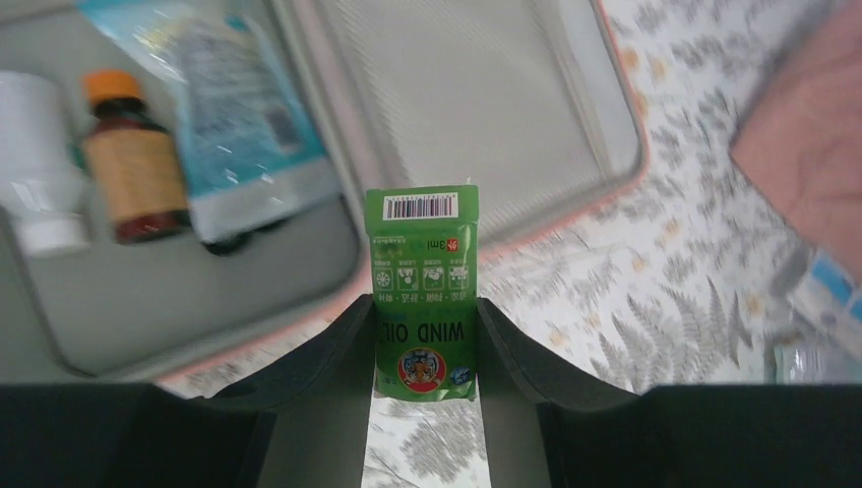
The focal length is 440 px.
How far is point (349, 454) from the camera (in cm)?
9.5
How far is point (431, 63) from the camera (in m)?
0.254
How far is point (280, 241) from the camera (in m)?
0.296
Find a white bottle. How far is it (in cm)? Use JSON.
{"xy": [43, 182], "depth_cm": 24.2}
